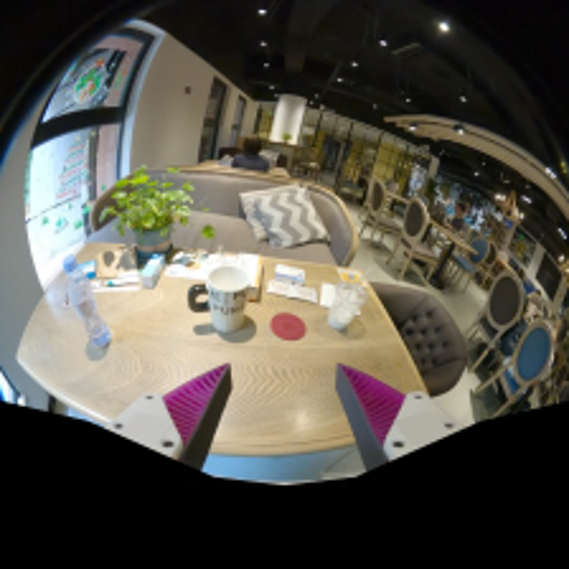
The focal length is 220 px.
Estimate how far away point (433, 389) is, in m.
0.564
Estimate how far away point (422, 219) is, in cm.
200.4
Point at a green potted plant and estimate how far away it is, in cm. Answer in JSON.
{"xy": [146, 207], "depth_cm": 50.7}
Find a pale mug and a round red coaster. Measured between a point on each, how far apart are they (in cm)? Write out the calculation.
Pale mug: at (229, 280), depth: about 47.6 cm
Round red coaster: at (288, 326), depth: about 54.4 cm
Difference across the image: about 17.1 cm
Depth difference = 54.4 - 47.6 = 6.8 cm
Distance = sqrt(difference across the image^2 + depth difference^2) = sqrt(17.1^2 + 6.8^2) = 18.4 cm
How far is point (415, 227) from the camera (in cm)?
215.8
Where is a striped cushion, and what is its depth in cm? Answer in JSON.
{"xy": [288, 217], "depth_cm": 135.6}
